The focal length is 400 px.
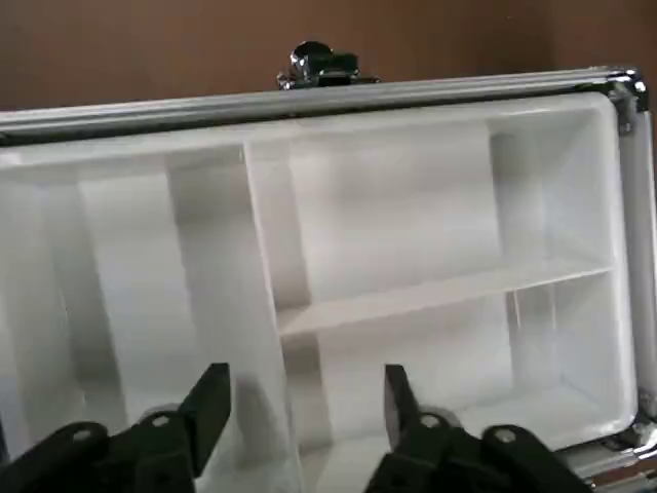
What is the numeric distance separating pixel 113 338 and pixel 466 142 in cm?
17.0

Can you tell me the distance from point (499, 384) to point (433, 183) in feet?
0.334

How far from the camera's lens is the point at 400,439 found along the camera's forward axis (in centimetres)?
10.3

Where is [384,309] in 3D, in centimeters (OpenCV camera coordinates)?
(2.3, 2.4, 16.8)

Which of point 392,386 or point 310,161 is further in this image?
point 310,161

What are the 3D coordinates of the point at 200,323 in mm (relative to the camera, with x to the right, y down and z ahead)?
(-54, 29, 164)

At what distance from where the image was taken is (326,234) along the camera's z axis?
170mm

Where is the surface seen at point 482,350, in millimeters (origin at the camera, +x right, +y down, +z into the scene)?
(73, 47, 189)

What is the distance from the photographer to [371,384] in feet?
0.588

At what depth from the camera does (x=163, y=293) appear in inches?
6.33

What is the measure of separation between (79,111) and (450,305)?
0.159m

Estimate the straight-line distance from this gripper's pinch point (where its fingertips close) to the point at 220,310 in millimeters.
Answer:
47

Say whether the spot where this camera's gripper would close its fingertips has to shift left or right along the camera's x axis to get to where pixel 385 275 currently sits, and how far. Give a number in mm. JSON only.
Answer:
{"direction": "right", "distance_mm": 33}

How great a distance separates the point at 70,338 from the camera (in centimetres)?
15.2

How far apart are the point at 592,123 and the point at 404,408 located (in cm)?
13.6

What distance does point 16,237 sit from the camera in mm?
129

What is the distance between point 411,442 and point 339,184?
0.105m

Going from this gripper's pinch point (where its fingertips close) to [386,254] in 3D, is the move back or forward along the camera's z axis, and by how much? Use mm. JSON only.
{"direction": "forward", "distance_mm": 20}

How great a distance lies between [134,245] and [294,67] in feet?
0.301

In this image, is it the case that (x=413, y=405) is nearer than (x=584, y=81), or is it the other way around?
(x=413, y=405)

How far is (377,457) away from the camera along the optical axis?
169 millimetres

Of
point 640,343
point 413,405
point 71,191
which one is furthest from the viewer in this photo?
point 640,343

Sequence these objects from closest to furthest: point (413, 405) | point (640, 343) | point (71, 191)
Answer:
point (413, 405), point (71, 191), point (640, 343)

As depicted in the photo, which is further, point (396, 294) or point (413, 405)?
point (396, 294)

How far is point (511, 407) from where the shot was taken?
187mm

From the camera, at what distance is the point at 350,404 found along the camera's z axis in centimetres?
17.8

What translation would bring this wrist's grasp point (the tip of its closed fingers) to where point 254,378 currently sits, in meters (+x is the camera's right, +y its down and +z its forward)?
(-0.024, 0.003, 0.012)
